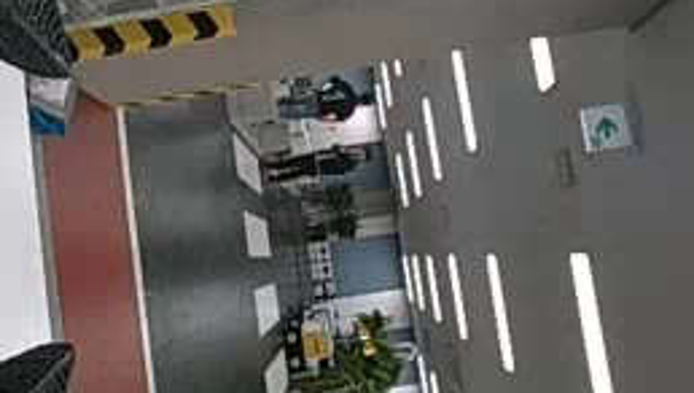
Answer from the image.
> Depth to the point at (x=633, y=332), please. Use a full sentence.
The distance from the camera to the point at (x=633, y=332) is 3.54 metres.
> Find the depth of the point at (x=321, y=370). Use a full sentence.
The distance between the lens and the point at (x=321, y=370) is 8.86 metres.
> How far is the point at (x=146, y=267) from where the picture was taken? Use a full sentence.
The point at (x=146, y=267) sits 3.25 metres from the camera.
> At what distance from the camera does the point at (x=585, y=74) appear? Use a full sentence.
Judging by eye, the point at (x=585, y=74) is 3.68 metres from the camera.
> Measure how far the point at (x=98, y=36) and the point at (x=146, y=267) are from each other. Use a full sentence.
The point at (x=98, y=36) and the point at (x=146, y=267) are 1.47 metres apart.
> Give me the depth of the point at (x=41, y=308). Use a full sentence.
In this image, the depth of the point at (x=41, y=308) is roughly 0.53 metres.
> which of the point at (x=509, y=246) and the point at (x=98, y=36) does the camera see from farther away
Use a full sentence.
Between the point at (x=509, y=246) and the point at (x=98, y=36), the object deeper in the scene is the point at (x=509, y=246).
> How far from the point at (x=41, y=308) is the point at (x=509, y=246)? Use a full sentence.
The straight-line distance between the point at (x=509, y=246) and the point at (x=41, y=308) is 5.67 metres.
